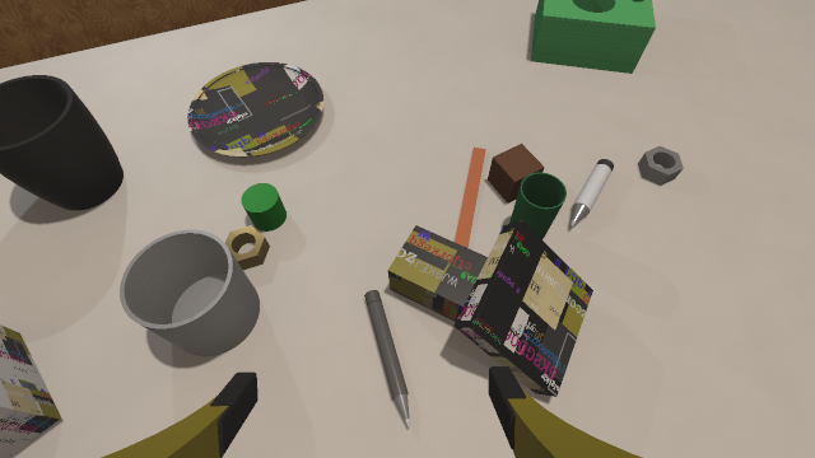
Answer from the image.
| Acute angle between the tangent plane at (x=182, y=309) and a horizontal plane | 1° |
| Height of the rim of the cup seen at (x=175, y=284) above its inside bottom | 6.5 centimetres |
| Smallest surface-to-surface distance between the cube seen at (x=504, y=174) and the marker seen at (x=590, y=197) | 3.8 centimetres |
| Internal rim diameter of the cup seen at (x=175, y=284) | 7.0 centimetres |
